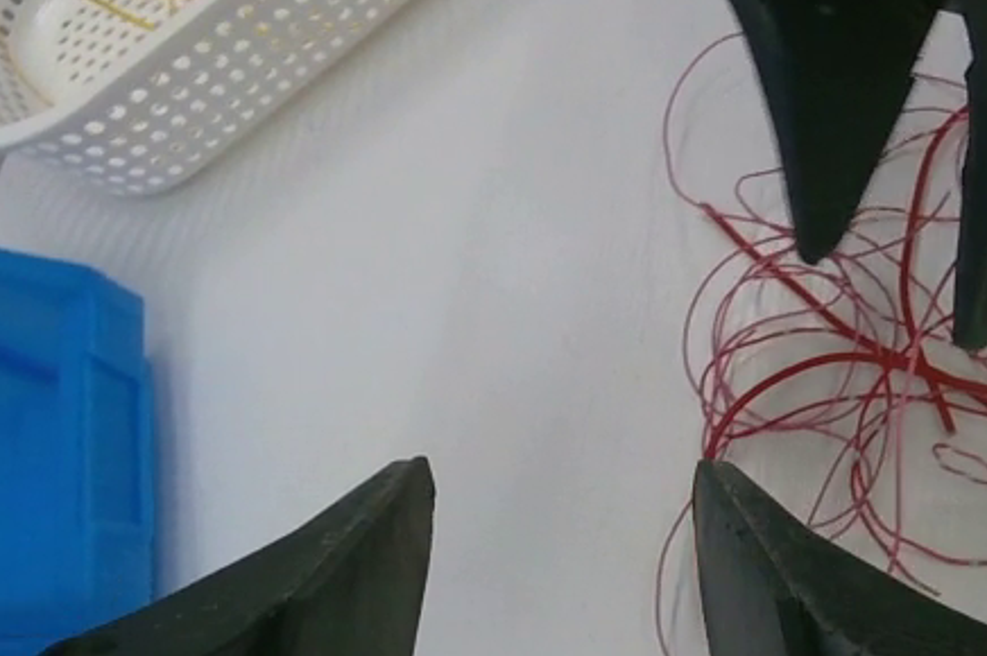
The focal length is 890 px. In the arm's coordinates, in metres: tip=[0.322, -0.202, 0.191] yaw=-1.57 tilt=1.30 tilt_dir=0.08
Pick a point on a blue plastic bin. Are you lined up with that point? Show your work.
Blue plastic bin: at (7, 378)
Going straight down, the gripper lands at: (726, 618)
Gap right in the image ≈ -0.316 m
Gap up in the image ≈ 0.114 m
Image right, in the arm's axes = (cos(yaw), sin(yaw)) = (cos(-1.57), sin(-1.57)) = (0.001, -1.000)
Image up, in the arm's axes = (-sin(yaw), cos(yaw)) = (1.000, 0.001)
Move = gap right × image right + gap up × image up = -0.316 × (0.001, -1.000) + 0.114 × (1.000, 0.001) = (0.114, 0.316) m
New position = tip + move = (0.322, -0.202) + (0.114, 0.316) = (0.436, 0.114) m
Distance to move = √(0.114² + 0.316²) = 0.336 m
Lined up (within 0.02 m)? 0.336 ≥ 0.02, so no
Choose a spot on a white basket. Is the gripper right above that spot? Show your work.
White basket: at (123, 105)
Going straight down, the gripper lands at: (726, 618)
Gap right in the image ≈ -0.228 m
Gap up in the image ≈ 0.208 m
Image right, in the arm's axes = (cos(yaw), sin(yaw)) = (cos(-1.57), sin(-1.57)) = (0.001, -1.000)
Image up, in the arm's axes = (-sin(yaw), cos(yaw)) = (1.000, 0.001)
Move = gap right × image right + gap up × image up = -0.228 × (0.001, -1.000) + 0.208 × (1.000, 0.001) = (0.208, 0.228) m
New position = tip + move = (0.322, -0.202) + (0.208, 0.228) = (0.530, 0.026) m
Distance to move = √(0.208² + 0.228²) = 0.309 m
Lined up (within 0.02 m)? 0.309 ≥ 0.02, so no
